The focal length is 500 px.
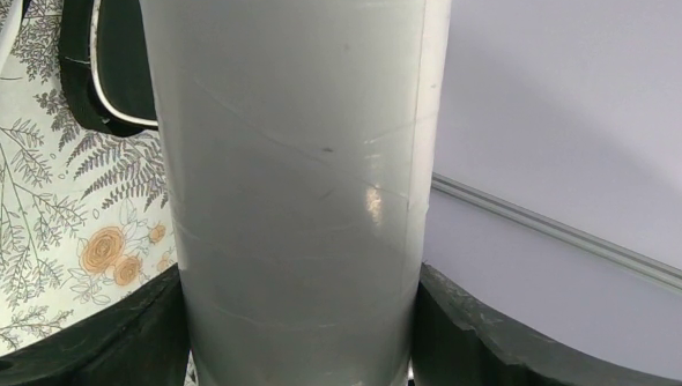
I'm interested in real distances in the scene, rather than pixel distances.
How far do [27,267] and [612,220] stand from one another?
963 mm

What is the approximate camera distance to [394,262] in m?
0.102

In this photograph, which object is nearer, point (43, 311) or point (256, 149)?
point (256, 149)

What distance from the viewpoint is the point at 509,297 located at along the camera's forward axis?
39.56 inches

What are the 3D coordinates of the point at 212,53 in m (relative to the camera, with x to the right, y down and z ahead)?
(-0.021, -0.022, 0.079)

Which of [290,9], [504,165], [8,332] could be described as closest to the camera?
[290,9]

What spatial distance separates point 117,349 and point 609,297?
1081 millimetres

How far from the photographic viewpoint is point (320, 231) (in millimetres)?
92

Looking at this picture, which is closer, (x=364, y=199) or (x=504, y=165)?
(x=364, y=199)

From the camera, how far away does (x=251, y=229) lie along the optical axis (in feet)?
0.299

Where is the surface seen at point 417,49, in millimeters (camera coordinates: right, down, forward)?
(13, -24, 86)

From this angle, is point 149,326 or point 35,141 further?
point 35,141

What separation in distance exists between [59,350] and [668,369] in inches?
42.76

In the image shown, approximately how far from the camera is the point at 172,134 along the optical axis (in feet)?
0.299

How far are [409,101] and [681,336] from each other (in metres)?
1.084

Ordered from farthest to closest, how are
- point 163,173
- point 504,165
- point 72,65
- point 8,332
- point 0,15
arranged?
1. point 504,165
2. point 163,173
3. point 8,332
4. point 72,65
5. point 0,15

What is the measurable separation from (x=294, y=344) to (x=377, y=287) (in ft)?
0.069

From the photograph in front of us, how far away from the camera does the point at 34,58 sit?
266 millimetres

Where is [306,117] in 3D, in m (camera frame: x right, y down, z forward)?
(-0.006, -0.012, 0.082)

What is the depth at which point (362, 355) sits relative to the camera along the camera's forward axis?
4.23 inches

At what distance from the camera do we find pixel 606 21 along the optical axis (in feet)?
2.222

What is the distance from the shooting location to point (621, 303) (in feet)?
3.204

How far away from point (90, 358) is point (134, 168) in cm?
31.9
